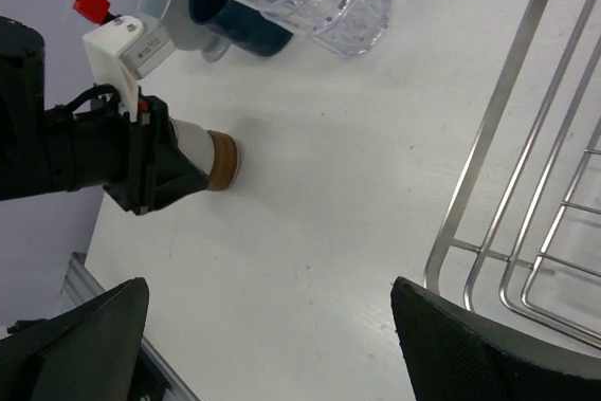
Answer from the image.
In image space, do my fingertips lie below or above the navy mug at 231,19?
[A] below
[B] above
A
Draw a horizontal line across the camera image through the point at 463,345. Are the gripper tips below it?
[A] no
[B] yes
A
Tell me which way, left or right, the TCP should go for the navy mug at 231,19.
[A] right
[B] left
B
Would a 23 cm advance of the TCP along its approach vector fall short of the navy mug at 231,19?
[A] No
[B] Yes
B
